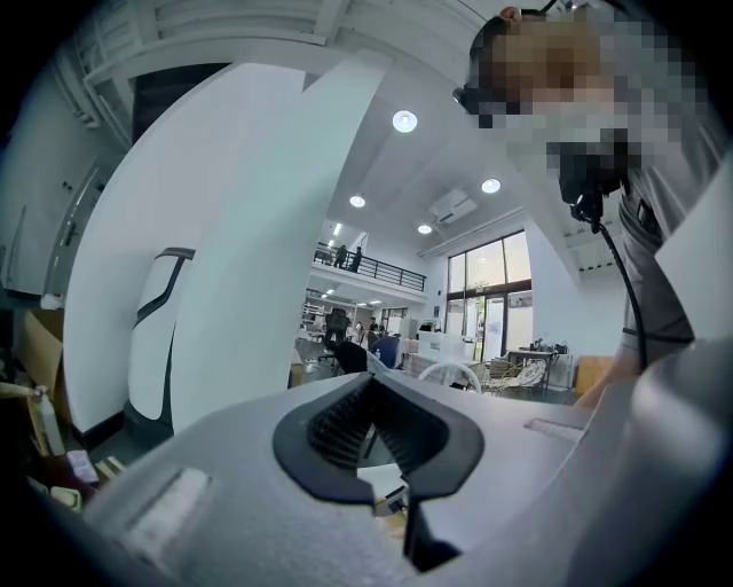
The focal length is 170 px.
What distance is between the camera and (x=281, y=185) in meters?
0.41

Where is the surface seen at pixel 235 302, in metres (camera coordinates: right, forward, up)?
(-0.331, 0.367, -0.033)

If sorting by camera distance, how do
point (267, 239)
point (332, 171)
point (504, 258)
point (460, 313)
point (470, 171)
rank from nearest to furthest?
point (267, 239), point (332, 171), point (470, 171), point (504, 258), point (460, 313)

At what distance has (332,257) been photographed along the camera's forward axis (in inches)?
255.53

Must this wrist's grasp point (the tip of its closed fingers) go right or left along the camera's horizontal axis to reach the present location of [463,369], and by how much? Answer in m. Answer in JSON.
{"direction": "right", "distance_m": 0.265}

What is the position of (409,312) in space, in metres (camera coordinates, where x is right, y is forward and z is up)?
(1.860, 7.813, -1.088)

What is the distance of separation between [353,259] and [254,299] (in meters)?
6.42

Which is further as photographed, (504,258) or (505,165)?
(504,258)

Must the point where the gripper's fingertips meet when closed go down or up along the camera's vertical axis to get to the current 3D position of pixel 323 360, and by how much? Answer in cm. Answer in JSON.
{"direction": "down", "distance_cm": 151.3}

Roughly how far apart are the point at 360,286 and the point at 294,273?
5.86 meters

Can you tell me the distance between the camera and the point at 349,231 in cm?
714.4

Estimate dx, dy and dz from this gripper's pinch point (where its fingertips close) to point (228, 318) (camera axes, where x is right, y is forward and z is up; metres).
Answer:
(-0.357, 0.248, -0.020)

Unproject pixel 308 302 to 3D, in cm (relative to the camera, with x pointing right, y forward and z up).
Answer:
(-228.3, 633.1, -50.3)

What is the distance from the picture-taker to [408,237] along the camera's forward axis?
24.277 feet

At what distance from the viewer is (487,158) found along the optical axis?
11.643 ft

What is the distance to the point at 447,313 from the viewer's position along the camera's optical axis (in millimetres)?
6360

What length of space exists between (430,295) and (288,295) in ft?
23.75

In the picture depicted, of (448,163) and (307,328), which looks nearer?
(448,163)

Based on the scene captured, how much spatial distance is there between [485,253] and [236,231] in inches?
272.63

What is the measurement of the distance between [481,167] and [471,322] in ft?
16.17

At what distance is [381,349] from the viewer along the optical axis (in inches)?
81.03

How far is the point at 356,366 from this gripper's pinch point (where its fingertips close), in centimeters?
98.8

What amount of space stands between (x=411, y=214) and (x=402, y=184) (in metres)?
1.35

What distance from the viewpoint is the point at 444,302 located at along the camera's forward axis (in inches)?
252.12

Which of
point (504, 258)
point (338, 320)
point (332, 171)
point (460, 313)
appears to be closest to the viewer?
point (332, 171)

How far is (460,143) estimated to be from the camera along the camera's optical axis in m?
3.45

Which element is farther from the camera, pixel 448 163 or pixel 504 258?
pixel 504 258
